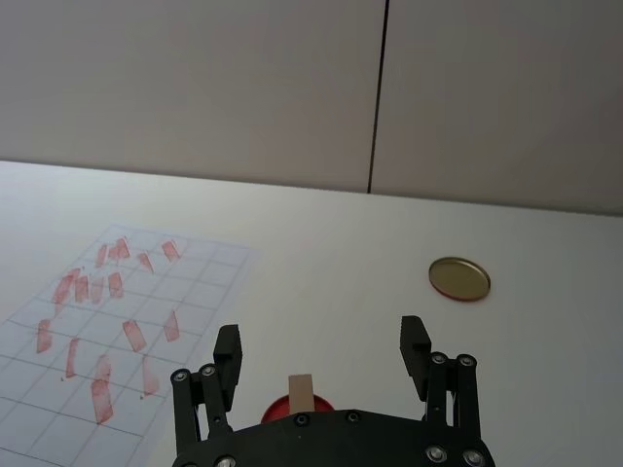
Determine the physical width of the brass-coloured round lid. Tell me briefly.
For the brass-coloured round lid, the width is 6.4 cm.
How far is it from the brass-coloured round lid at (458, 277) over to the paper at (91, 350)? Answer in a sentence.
The actual distance between the brass-coloured round lid at (458, 277) and the paper at (91, 350) is close to 37.4 cm.
